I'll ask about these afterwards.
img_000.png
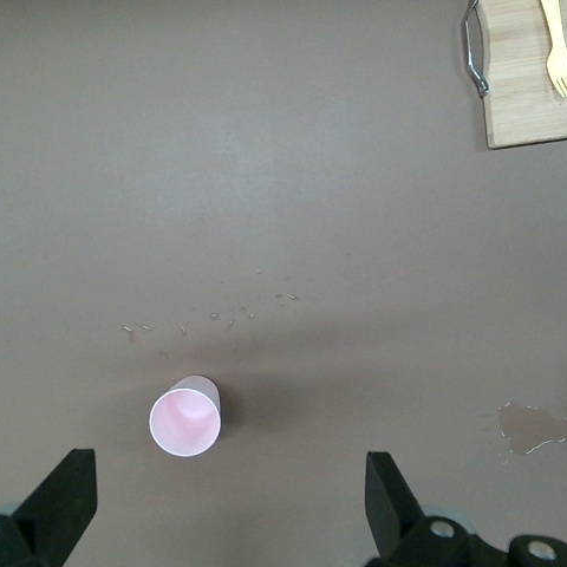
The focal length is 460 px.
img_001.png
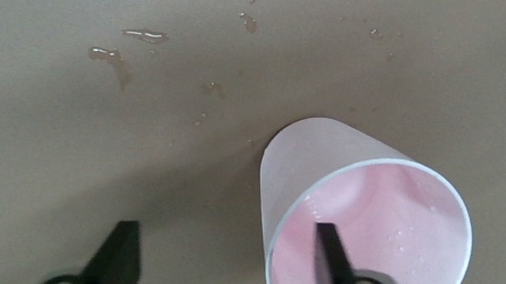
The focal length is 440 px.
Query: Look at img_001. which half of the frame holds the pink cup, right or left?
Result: right
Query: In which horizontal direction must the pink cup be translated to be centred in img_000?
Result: right
